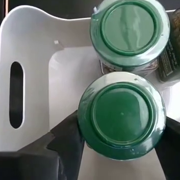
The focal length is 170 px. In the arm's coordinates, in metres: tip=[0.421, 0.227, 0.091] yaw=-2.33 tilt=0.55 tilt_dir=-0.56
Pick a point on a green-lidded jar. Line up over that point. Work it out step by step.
Green-lidded jar: at (122, 115)
Spot straight below the gripper: (118, 117)
Gap right in the image ≈ 0.002 m
Gap up in the image ≈ 0.001 m
Image right, in the arm's axes = (cos(yaw), sin(yaw)) = (cos(-2.33), sin(-2.33)) = (-0.688, -0.725)
Image up, in the arm's axes = (-sin(yaw), cos(yaw)) = (0.725, -0.688)
Move = gap right × image right + gap up × image up = 0.002 × (-0.688, -0.725) + 0.001 × (0.725, -0.688) = (-0.001, -0.002) m
Goal = tip + move = (0.421, 0.227) + (-0.001, -0.002) = (0.420, 0.225) m
Length of the move = √((-0.001)² + (-0.002)²) = 0.002 m
Already lined up (within 0.02 m)? 0.002 < 0.02, so yes
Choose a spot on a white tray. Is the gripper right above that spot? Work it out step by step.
White tray: at (31, 57)
Spot straight below the gripper: (118, 117)
Gap right in the image ≈ -0.088 m
Gap up in the image ≈ 0.060 m
Image right, in the arm's axes = (cos(yaw), sin(yaw)) = (cos(-2.33), sin(-2.33)) = (-0.688, -0.725)
Image up, in the arm's axes = (-sin(yaw), cos(yaw)) = (0.725, -0.688)
Move = gap right × image right + gap up × image up = -0.088 × (-0.688, -0.725) + 0.060 × (0.725, -0.688) = (0.104, 0.023) m
Goal = tip + move = (0.421, 0.227) + (0.104, 0.023) = (0.525, 0.250) m
Length of the move = √(0.104² + 0.023²) = 0.107 m
Lined up (within 0.02 m)? 0.107 ≥ 0.02, so no
